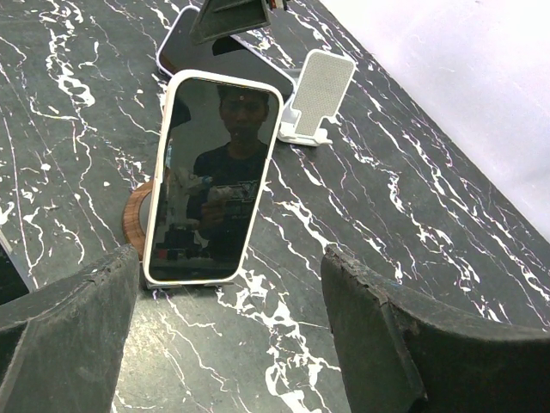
Of point (x=5, y=343) and point (x=408, y=266), the one nearer the lens is point (x=5, y=343).
distance from point (x=272, y=286) to point (x=142, y=74) is roughly 265 mm
The distance from the camera to point (x=418, y=362) comes out to 75 mm.
Of point (x=142, y=74) and point (x=272, y=286), the more distant from the viewpoint is point (x=142, y=74).
The distance between the lens and point (x=441, y=277) is 450 mm.
